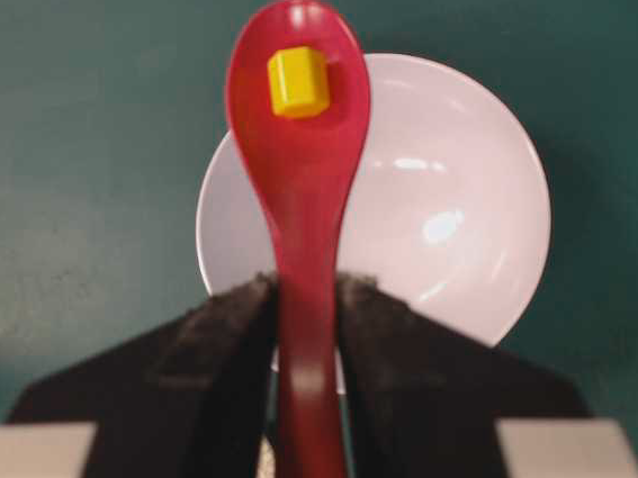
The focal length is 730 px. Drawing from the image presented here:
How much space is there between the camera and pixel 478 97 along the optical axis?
12.33 inches

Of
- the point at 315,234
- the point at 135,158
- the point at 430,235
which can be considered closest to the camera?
the point at 315,234

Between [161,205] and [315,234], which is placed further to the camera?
[161,205]

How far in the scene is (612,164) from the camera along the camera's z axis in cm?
36.4

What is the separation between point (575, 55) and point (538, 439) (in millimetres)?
343

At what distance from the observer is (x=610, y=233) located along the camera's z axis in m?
0.36

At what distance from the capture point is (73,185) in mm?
417

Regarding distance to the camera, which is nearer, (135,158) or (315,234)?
(315,234)

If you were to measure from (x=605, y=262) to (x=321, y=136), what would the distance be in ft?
0.74

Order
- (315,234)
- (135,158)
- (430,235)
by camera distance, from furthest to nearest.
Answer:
(135,158) > (430,235) > (315,234)

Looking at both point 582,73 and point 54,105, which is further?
point 54,105

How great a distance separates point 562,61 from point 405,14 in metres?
0.09

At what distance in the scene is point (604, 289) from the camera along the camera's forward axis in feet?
1.15

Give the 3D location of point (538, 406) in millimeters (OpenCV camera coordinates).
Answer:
(25, 19, 83)

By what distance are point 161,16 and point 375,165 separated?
0.17 m

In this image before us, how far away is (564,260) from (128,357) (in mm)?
296

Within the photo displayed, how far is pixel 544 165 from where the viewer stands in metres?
0.37

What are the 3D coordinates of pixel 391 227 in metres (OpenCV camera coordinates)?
(0.036, -0.006, 0.363)

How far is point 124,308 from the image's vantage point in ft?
1.29

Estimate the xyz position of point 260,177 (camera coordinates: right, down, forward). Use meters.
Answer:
(-0.014, -0.015, 0.174)

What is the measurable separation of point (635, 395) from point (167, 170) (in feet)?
0.87

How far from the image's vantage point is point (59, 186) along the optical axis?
419 millimetres

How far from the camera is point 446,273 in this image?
34.8cm
